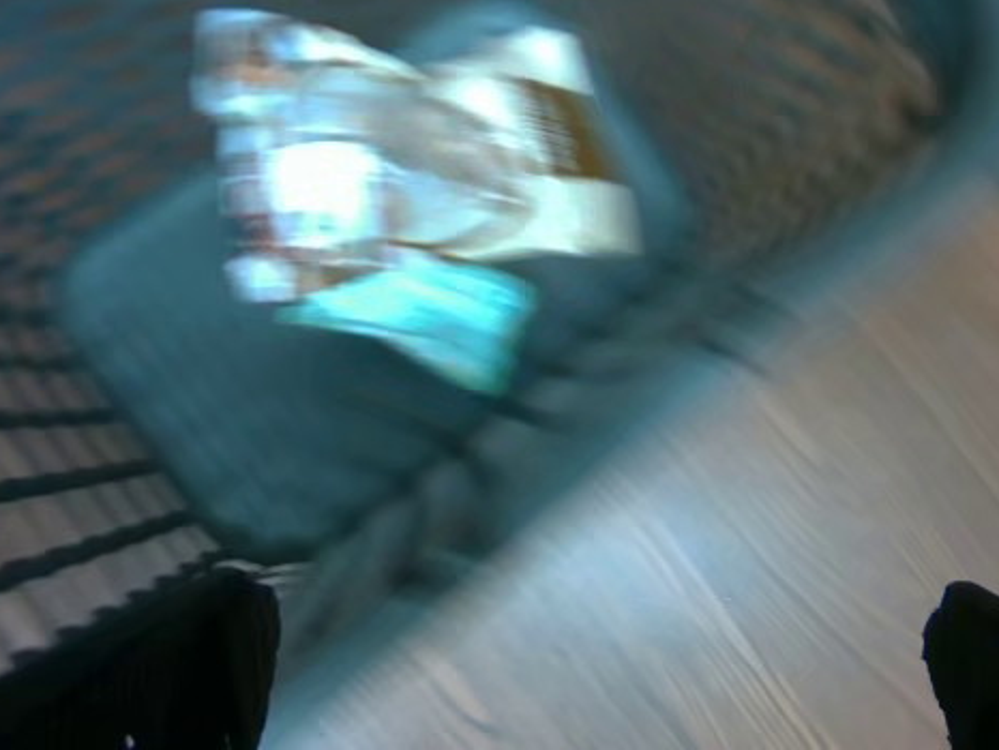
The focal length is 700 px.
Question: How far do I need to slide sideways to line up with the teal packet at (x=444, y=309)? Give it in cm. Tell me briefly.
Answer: 8.8 cm to the left or so.

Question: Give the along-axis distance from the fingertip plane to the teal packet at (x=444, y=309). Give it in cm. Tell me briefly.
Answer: Around 30.6 cm forward.

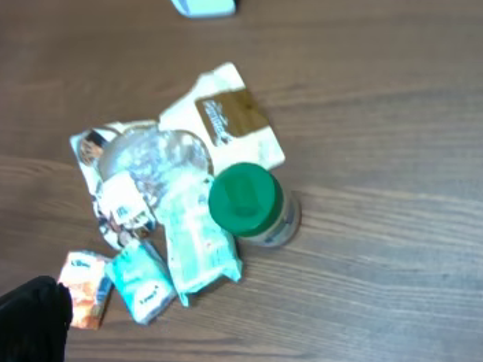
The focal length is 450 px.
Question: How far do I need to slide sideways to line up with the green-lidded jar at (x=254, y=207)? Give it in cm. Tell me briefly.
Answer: 4.0 cm to the left or so.

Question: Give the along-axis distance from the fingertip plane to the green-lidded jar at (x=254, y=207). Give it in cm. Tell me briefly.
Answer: Around 26.1 cm forward.

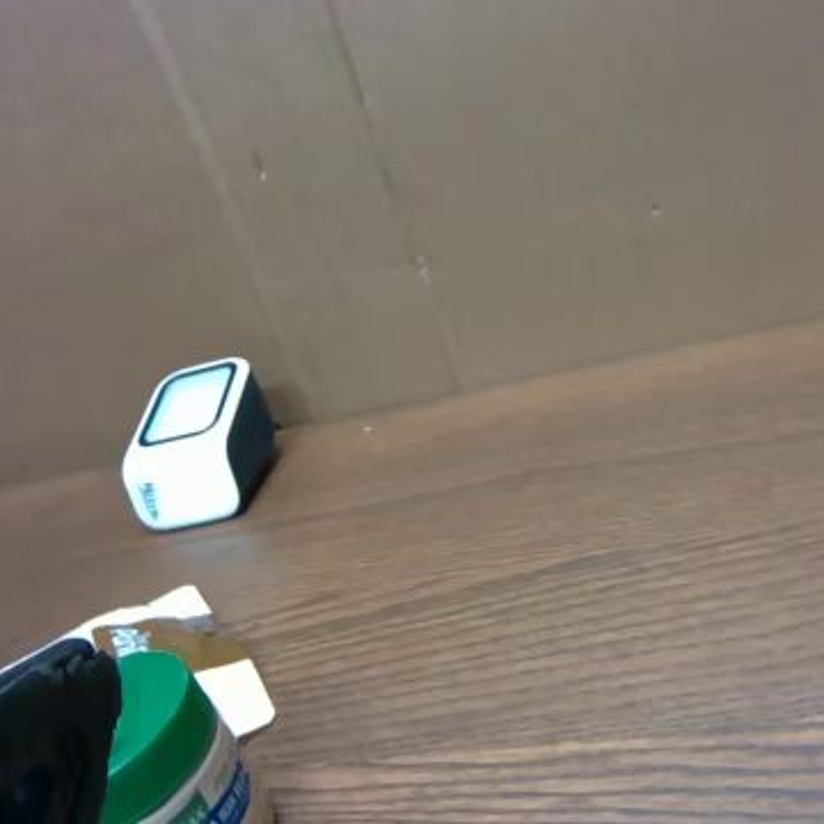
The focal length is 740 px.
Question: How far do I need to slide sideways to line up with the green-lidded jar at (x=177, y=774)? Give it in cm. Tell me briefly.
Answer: 11.1 cm to the left or so.

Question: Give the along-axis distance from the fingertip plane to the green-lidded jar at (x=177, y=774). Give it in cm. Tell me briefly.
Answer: Around 10.6 cm forward.

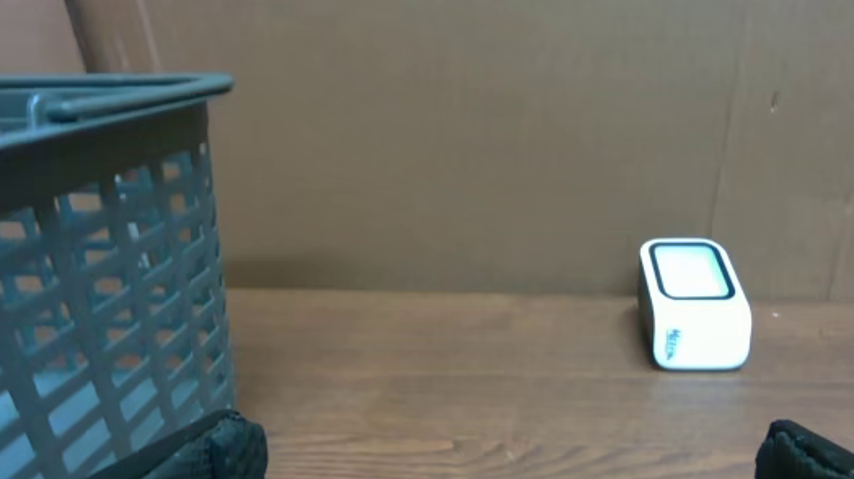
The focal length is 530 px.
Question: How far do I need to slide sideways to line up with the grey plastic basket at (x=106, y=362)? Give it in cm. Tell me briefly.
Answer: 20.5 cm to the left or so.

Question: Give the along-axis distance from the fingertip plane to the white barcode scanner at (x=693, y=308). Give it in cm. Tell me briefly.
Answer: Around 34.6 cm forward.

